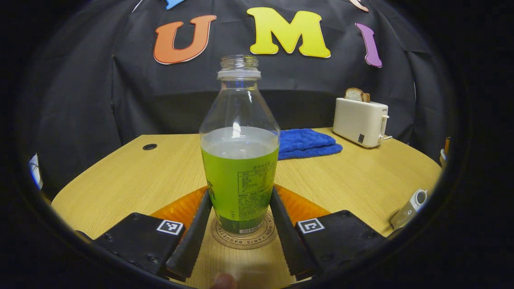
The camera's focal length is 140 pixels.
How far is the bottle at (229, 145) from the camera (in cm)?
10.0
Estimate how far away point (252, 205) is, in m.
0.104
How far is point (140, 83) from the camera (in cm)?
49.9
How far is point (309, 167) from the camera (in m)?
0.266
